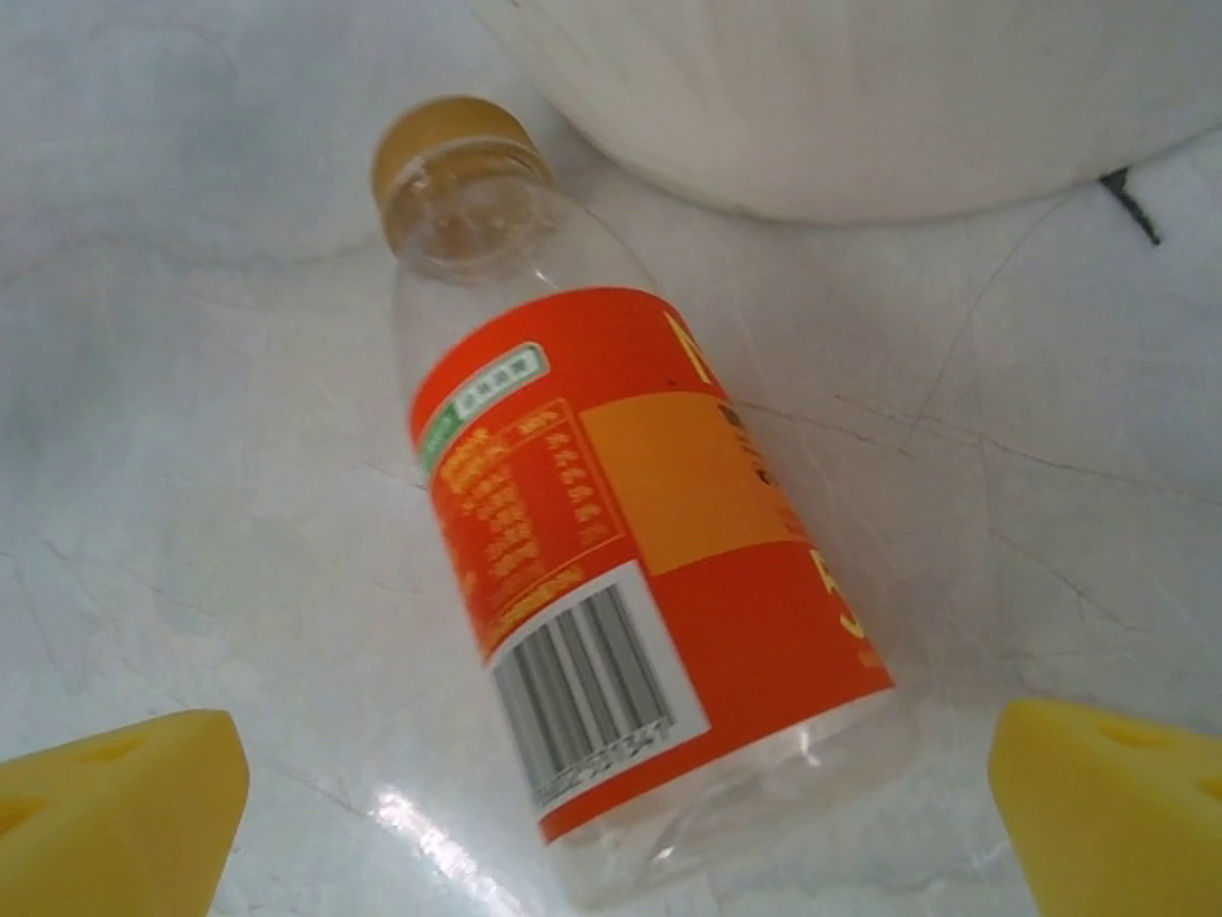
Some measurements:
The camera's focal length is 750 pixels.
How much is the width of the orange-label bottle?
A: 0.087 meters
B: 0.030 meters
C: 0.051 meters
C
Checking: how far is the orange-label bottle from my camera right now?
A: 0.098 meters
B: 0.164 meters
A
